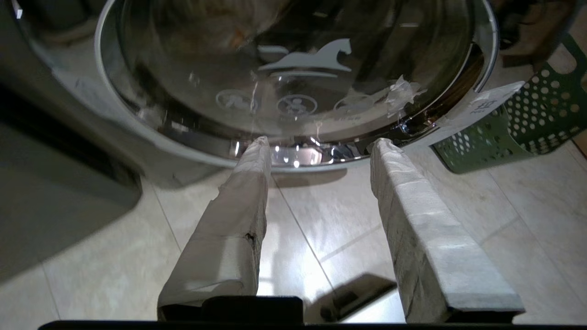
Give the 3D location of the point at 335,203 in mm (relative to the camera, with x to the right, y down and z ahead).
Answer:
(131, 115, 949)

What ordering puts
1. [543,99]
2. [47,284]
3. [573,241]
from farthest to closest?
[573,241] → [47,284] → [543,99]

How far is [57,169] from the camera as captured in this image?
0.520 metres

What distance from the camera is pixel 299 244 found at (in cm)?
90.0

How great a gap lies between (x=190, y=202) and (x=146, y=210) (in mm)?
132

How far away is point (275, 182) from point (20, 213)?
610 mm

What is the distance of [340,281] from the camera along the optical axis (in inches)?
34.41

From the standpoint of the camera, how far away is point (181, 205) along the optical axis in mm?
909

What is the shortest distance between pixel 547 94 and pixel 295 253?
2.440 feet

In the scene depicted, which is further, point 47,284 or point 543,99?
point 47,284

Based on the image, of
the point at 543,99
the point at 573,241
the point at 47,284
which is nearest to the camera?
the point at 543,99

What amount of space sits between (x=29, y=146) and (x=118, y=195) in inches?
12.76

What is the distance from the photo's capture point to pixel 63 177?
54.8 centimetres

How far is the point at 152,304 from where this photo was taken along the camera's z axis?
0.814m

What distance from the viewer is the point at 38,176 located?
48.9 cm

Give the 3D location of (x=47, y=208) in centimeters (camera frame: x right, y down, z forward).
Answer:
(-47.1, 8.0, 55.6)

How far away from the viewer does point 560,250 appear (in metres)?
0.984

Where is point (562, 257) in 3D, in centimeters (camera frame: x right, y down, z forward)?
(89.2, 30.5, 97.8)

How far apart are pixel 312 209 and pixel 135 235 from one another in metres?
0.538

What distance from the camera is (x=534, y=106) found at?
695 mm

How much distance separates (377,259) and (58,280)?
0.917 metres

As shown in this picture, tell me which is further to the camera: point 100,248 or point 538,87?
point 100,248

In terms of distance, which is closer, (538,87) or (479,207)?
(538,87)
